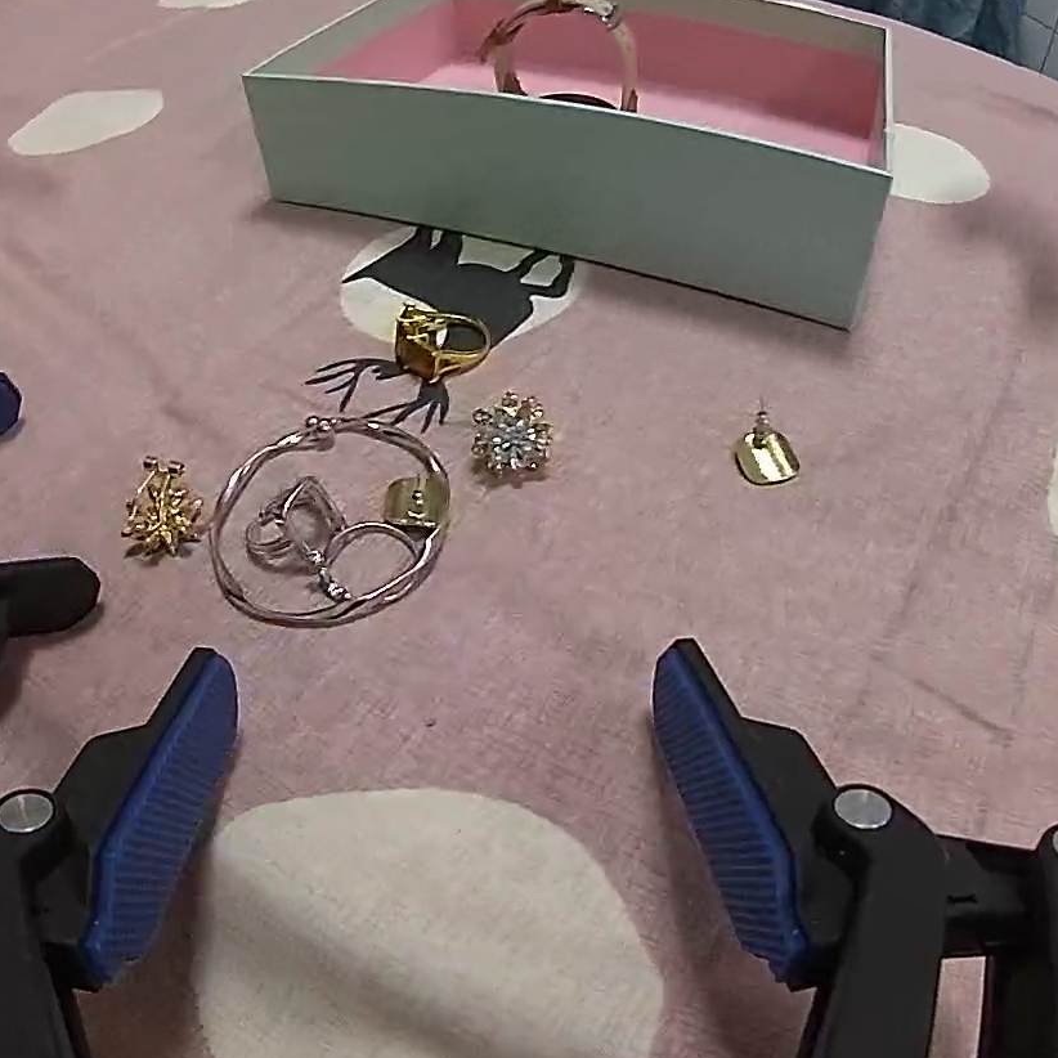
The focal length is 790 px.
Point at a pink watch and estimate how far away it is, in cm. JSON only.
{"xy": [561, 41], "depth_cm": 31.4}
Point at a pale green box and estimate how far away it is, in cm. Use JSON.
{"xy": [577, 187], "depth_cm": 20.5}
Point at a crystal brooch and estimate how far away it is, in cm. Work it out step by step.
Position in the image: (510, 436)
Endpoints: (511, 390), (511, 482)
Span in the image = 482 − 390 = 92 px
True span ≈ 2.0 cm
Distance from the camera = focal length × true span ÷ span in the image = 790 × 2.0 ÷ 92 = 17.2 cm
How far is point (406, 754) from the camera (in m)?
0.12
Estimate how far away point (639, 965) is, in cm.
9.1
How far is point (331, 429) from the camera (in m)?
0.18
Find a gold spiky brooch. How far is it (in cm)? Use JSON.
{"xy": [161, 520], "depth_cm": 16.0}
